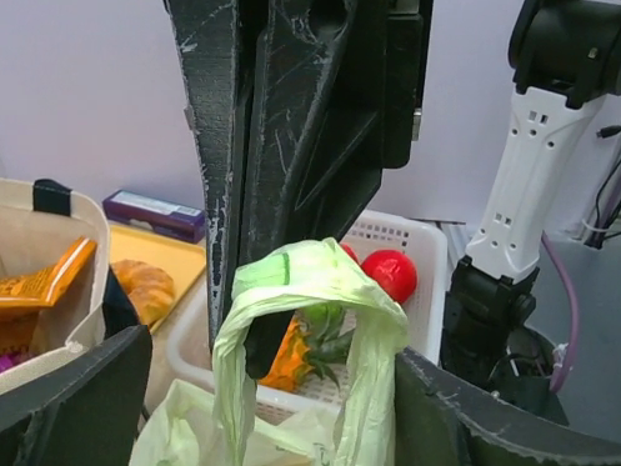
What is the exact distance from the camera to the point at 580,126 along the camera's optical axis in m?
0.432

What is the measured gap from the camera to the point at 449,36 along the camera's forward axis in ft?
2.311

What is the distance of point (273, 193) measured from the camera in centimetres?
10.8

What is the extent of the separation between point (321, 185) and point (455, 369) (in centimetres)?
52.3

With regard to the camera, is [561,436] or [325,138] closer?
[561,436]

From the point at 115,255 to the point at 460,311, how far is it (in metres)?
0.522

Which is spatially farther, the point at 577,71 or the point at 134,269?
the point at 134,269

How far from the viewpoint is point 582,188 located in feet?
2.661

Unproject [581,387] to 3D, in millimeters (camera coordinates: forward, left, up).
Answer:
(588, -326, -187)

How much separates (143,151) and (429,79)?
1.561ft

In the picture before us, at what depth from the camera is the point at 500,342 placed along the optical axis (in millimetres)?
580

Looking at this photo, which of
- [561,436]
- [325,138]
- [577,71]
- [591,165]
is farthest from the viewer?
[591,165]

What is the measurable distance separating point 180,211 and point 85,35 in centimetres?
29.8

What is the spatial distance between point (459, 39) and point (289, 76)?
679mm

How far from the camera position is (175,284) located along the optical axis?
707 mm

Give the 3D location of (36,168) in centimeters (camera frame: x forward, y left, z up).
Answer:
(85.1, 49.1, 11.7)

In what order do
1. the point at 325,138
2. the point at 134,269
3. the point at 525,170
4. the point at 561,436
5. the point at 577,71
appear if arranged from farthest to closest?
the point at 134,269 > the point at 525,170 > the point at 577,71 > the point at 325,138 > the point at 561,436

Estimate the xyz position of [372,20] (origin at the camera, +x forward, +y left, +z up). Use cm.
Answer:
(12.2, -1.5, 5.2)

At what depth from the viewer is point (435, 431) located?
9.0cm

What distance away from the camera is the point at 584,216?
0.834 meters

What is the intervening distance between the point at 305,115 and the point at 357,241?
0.628m

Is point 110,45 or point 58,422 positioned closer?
point 58,422

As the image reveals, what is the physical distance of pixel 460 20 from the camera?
692 mm
